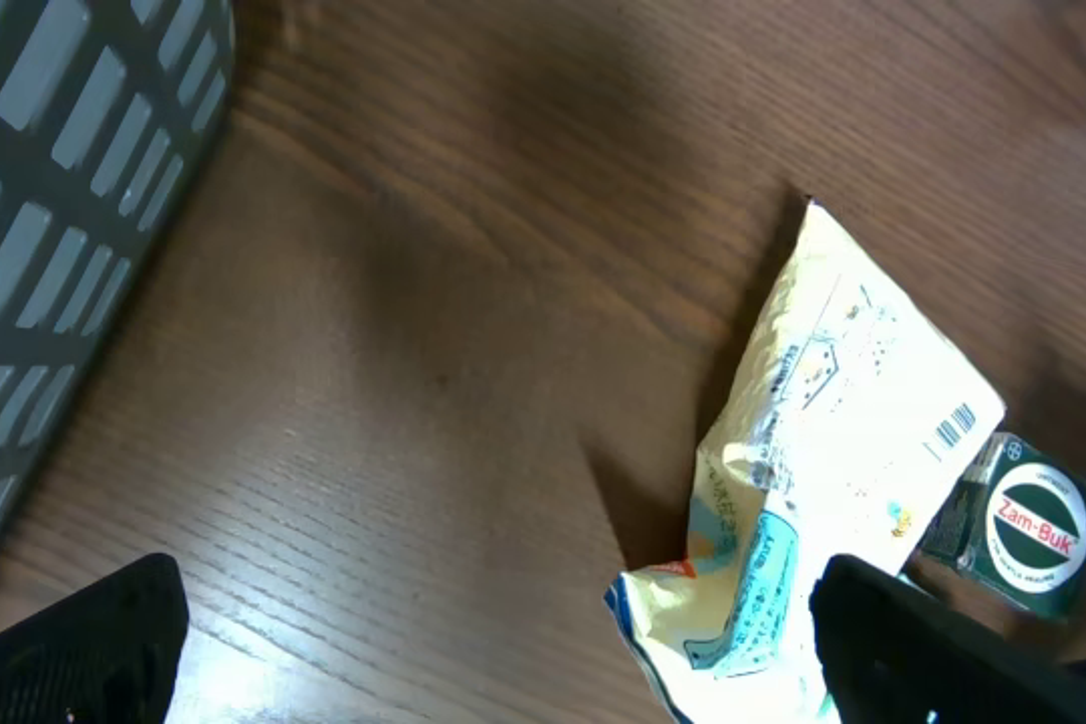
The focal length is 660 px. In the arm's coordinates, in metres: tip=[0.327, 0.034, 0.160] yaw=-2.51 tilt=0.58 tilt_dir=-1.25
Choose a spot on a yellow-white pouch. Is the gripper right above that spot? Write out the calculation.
Yellow-white pouch: pixel (861, 415)
Spot straight below the gripper: (407, 484)
Error right in the image ≈ 0.168 m
Error up in the image ≈ 0.028 m
Image right, in the arm's axes = (cos(yaw), sin(yaw)) = (cos(-2.51), sin(-2.51)) = (-0.807, -0.590)
Image up, in the arm's axes = (-sin(yaw), cos(yaw)) = (0.590, -0.807)
Move = error right × image right + error up × image up = 0.168 × (-0.807, -0.590) + 0.028 × (0.590, -0.807) = (-0.119, -0.122) m
Target = tip + move = (0.327, 0.034) + (-0.119, -0.122) = (0.208, -0.088) m
Length of the move = √((-0.119)² + (-0.122)²) = 0.170 m
Lined up (within 0.02 m)? 0.170 ≥ 0.02, so no
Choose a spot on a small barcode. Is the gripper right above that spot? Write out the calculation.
Small barcode: pixel (956, 425)
Spot straight below the gripper: (407, 484)
Error right in the image ≈ 0.219 m
Error up in the image ≈ 0.025 m
Image right, in the arm's axes = (cos(yaw), sin(yaw)) = (cos(-2.51), sin(-2.51)) = (-0.807, -0.590)
Image up, in the arm's axes = (-sin(yaw), cos(yaw)) = (0.590, -0.807)
Move = error right × image right + error up × image up = 0.219 × (-0.807, -0.590) + 0.025 × (0.590, -0.807) = (-0.162, -0.149) m
Target = tip + move = (0.327, 0.034) + (-0.162, -0.149) = (0.165, -0.115) m
Length of the move = √((-0.162)² + (-0.149)²) = 0.220 m
Lined up (within 0.02 m)? 0.220 ≥ 0.02, so no
